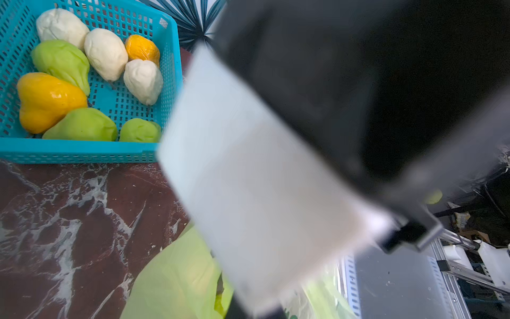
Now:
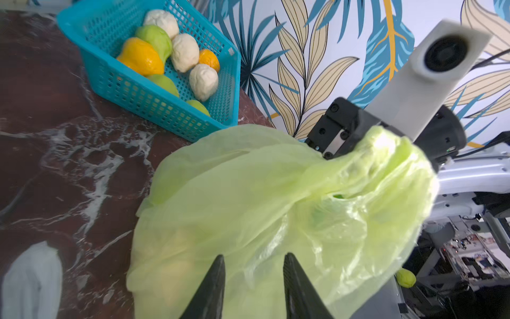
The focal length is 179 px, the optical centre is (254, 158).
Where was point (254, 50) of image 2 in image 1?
[195, 3]
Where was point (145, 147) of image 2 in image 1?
[102, 195]
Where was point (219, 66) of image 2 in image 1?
[157, 49]
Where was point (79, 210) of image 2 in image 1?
[51, 298]
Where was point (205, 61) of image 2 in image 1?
[136, 52]
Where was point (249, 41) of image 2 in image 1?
out of view
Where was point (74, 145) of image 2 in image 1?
[19, 234]
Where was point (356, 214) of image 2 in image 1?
moved
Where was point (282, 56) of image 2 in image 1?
out of view
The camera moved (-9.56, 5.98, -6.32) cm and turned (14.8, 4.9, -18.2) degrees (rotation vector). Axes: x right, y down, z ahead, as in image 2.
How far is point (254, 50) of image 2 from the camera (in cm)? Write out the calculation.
Same point in image 1: (195, 3)
Lens distortion: small, but non-square pixels can throw off triangulation
Depth ≈ 64.6 cm
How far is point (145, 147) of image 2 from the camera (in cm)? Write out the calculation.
Same point in image 1: (102, 195)
Lens distortion: small
Corrected for the turn = (102, 195) rotated by (-14.8, -4.9, 18.2) degrees = (51, 190)
Shift in x = 51 - 145 = -94 px
Pixels from centre = 51 - 254 = -203 px
Depth = (focal length · move right - pixels from centre · move ahead) / shift = (179 · (-9.56) - (-203) · (-6.32)) / (-94) = (-1711.24 - 1282.96) / (-94) = -2994.2 / (-94) = 31.9 cm
